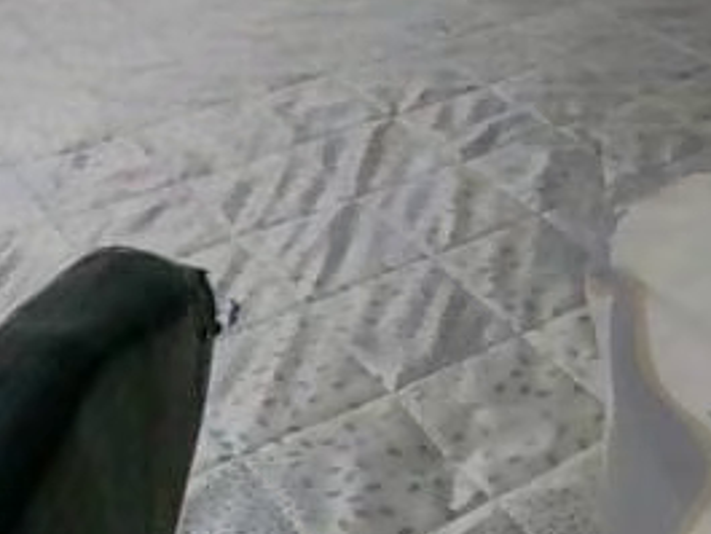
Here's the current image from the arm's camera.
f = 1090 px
- closest between point (x=256, y=352) and point (x=81, y=385): Point (x=81, y=385)
- depth at point (x=481, y=283): 706 mm
- real distance point (x=535, y=143) to point (x=57, y=385): 782 mm
- point (x=57, y=385) vs point (x=430, y=277) nearer: Point (x=57, y=385)
- Euclidean point (x=256, y=352)–point (x=572, y=237): 228 mm
